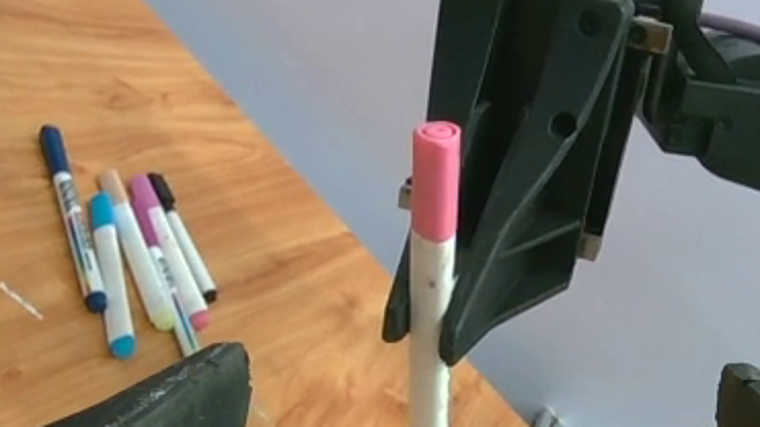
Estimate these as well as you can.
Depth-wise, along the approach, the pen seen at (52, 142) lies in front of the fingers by 28.0 centimetres.
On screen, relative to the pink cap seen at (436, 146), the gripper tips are lower.
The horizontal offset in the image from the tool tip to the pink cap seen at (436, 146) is 1.2 centimetres left.
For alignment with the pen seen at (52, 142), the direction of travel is left.
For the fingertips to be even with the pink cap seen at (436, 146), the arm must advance 7.1 centimetres.
